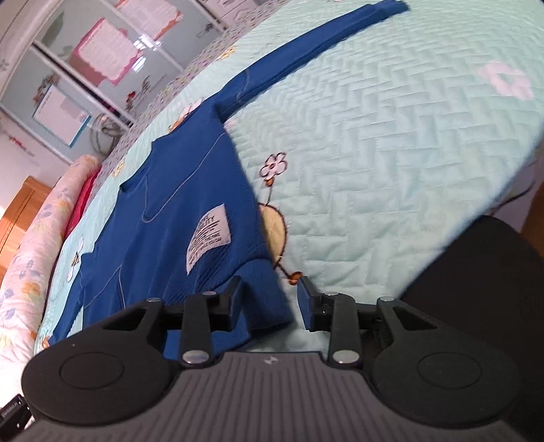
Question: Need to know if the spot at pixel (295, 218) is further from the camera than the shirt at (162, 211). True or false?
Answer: false

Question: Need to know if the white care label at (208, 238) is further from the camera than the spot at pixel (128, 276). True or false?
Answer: false

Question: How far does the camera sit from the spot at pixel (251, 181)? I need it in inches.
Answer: 9.3

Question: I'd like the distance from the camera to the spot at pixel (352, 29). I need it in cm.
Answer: 27.6

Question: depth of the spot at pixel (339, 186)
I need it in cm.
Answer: 17.2

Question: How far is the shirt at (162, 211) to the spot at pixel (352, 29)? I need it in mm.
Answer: 374

